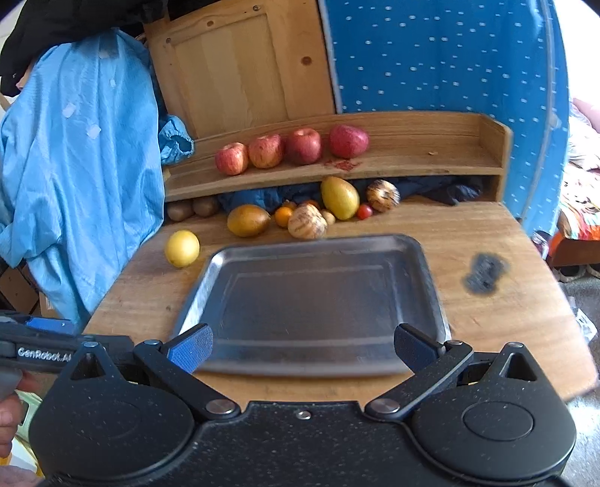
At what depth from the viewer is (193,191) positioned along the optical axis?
0.49 meters

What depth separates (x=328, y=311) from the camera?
0.31m

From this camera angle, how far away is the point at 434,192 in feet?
1.44

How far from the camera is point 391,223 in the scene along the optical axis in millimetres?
417

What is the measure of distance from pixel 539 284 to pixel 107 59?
80.4 cm

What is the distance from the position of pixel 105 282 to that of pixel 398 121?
0.61 metres

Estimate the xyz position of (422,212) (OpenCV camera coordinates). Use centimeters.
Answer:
(19.2, -7.4, 42.5)

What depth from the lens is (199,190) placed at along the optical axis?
484 mm

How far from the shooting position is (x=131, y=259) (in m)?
0.47

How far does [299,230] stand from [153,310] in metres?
0.24

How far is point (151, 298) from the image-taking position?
0.38 meters

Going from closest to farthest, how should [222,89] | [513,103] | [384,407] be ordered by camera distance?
[384,407], [513,103], [222,89]

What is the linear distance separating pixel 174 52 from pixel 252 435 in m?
0.63

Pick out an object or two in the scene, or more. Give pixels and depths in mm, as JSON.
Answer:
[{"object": "wooden table", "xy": [488, 330], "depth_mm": 248}, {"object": "raised wooden shelf", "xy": [424, 157], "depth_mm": 429}, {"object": "blue garment", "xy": [75, 180], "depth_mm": 343}, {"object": "yellow lemon", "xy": [182, 248], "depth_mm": 400}, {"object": "cherry tomato", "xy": [364, 212], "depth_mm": 429}]

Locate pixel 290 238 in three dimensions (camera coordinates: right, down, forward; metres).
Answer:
(-0.021, -0.030, 0.433)

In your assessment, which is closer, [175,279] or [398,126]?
[175,279]

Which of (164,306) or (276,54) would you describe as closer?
(164,306)

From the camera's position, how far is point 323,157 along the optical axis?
1.581 feet
